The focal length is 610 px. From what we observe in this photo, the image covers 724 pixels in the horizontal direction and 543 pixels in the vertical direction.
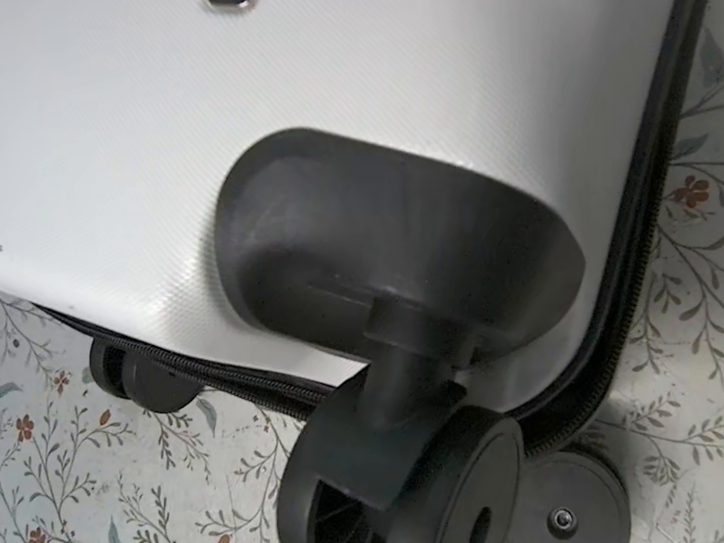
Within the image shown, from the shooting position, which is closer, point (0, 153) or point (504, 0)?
point (504, 0)

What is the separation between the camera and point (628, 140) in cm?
15.8

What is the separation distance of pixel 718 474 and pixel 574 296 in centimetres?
17.8

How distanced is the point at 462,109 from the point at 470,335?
1.82 inches

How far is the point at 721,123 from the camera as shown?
0.934ft

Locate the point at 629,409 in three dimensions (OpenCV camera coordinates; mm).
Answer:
(132, 64, 279)

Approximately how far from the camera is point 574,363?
17.5 centimetres

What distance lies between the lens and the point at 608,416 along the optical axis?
0.932 ft

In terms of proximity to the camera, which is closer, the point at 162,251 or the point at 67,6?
the point at 162,251

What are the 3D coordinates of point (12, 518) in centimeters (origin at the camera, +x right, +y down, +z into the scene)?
(-24.8, 17.1, 49.1)

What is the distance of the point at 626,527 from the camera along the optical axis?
24.4 centimetres

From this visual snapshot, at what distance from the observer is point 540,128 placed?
0.13 metres

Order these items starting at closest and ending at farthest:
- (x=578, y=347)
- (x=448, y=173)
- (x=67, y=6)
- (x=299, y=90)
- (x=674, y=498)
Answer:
1. (x=448, y=173)
2. (x=299, y=90)
3. (x=578, y=347)
4. (x=67, y=6)
5. (x=674, y=498)

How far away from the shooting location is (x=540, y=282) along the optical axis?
0.436 ft

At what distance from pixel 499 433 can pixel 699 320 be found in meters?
0.18

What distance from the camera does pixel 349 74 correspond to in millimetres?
143

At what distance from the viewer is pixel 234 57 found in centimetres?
16.0

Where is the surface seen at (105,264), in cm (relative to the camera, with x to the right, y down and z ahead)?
(-6.2, -0.1, 16.8)

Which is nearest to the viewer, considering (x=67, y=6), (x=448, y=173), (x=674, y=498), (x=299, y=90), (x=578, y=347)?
(x=448, y=173)

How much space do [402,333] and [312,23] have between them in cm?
7.2

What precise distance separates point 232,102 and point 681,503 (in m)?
0.25

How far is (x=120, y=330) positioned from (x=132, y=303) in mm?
12
